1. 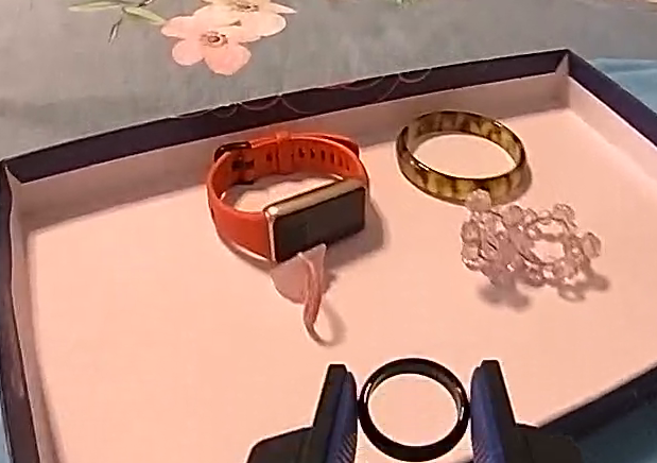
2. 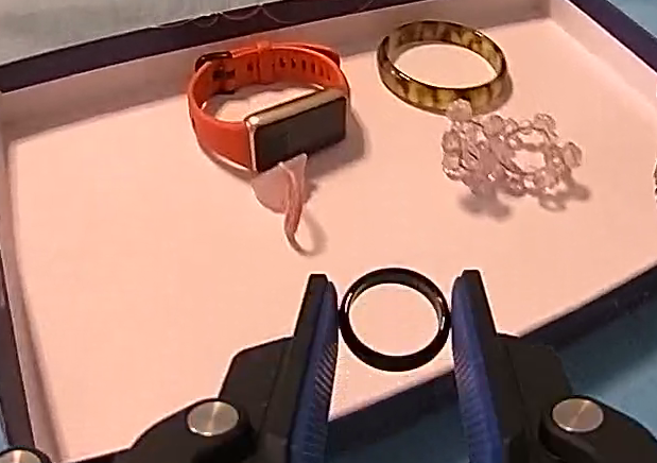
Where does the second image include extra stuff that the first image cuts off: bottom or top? bottom
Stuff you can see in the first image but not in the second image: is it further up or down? up
